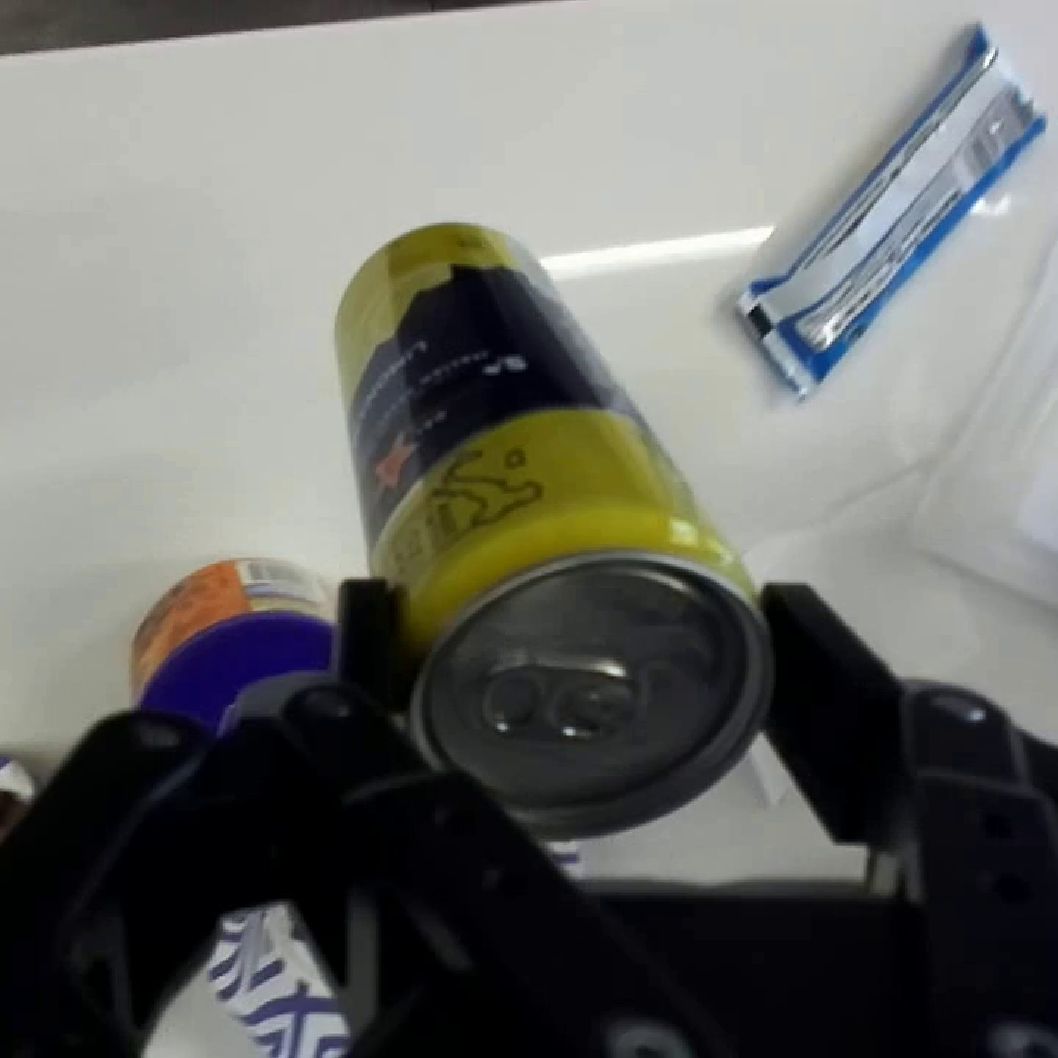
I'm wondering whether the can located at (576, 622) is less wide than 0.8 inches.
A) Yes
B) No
B) No
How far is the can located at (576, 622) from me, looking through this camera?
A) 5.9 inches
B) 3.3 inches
A) 5.9 inches
